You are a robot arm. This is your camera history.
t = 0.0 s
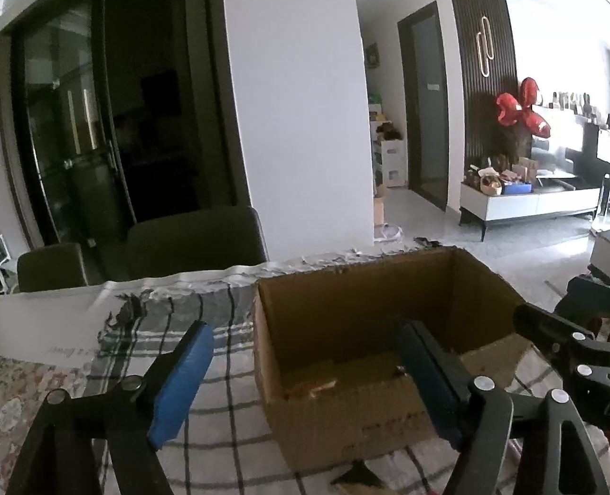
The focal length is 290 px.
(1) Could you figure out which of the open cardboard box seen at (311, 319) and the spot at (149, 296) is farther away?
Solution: The spot at (149, 296)
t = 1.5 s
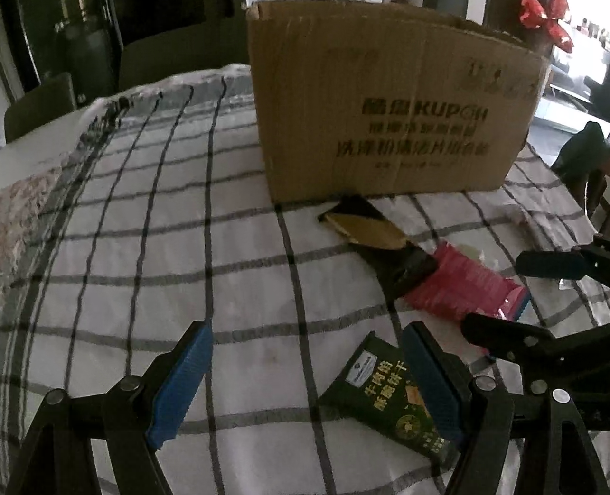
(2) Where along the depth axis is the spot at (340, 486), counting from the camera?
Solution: 113 mm
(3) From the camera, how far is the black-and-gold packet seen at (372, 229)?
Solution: 200 mm
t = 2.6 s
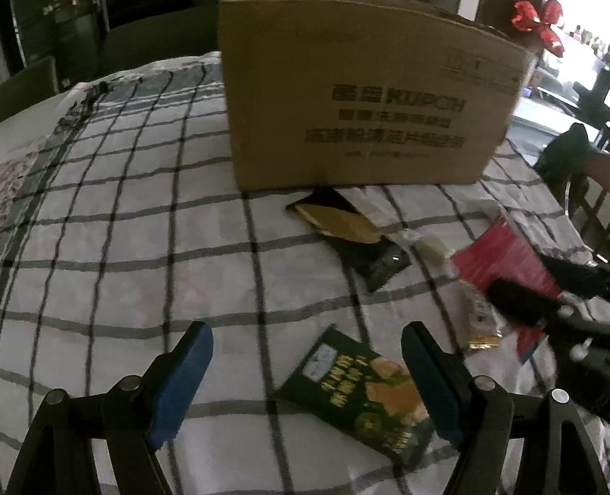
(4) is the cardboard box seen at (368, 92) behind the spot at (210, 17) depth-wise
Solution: No
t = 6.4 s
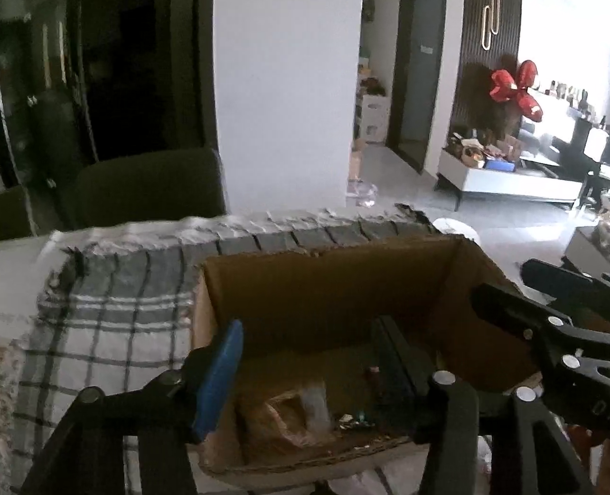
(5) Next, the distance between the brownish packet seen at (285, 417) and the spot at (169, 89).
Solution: 1418 mm
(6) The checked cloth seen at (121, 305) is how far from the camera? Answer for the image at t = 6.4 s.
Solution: 344 mm
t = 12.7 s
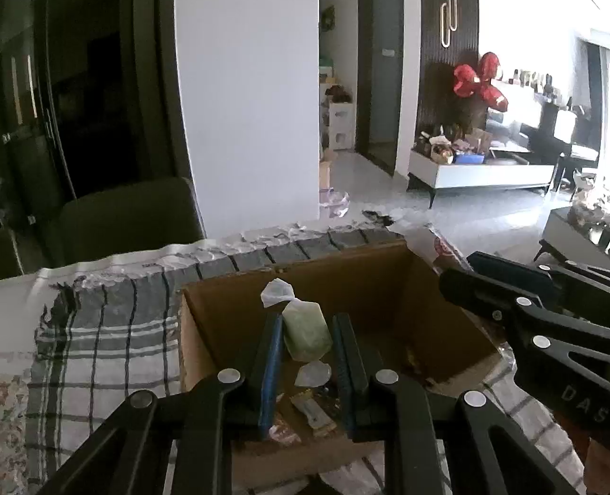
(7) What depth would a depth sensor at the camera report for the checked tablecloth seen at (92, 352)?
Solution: 319 mm
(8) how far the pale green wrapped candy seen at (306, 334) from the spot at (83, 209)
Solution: 648 mm
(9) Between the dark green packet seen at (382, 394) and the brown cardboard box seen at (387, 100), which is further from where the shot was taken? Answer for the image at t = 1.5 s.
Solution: The brown cardboard box
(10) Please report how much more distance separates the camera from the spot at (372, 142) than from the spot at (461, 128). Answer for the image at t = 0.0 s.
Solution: 1420 mm
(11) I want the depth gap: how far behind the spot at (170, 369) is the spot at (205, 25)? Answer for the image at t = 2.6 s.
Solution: 397 mm
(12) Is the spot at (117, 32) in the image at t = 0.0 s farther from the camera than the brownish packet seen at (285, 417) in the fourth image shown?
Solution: Yes
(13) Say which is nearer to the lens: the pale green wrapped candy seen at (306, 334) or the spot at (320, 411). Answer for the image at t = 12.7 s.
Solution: The pale green wrapped candy seen at (306, 334)
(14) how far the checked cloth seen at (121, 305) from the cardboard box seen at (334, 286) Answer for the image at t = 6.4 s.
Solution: 304 mm
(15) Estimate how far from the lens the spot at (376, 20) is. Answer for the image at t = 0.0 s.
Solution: 2890 mm
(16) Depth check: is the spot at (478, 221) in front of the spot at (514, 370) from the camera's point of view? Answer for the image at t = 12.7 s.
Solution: No
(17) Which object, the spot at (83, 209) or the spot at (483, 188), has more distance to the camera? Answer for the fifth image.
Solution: The spot at (483, 188)
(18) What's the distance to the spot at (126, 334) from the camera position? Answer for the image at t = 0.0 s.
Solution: 433 mm
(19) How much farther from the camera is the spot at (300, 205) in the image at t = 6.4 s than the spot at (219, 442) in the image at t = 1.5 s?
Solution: 1292 mm
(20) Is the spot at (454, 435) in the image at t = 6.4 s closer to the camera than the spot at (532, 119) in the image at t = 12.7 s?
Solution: Yes
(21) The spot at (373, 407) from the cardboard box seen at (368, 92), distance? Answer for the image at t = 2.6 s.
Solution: 182 mm
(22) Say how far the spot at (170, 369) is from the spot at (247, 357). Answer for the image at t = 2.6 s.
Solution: 78 mm
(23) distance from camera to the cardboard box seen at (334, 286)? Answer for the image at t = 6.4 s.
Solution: 238 mm
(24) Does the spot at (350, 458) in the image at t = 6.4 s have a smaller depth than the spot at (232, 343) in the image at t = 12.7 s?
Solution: Yes
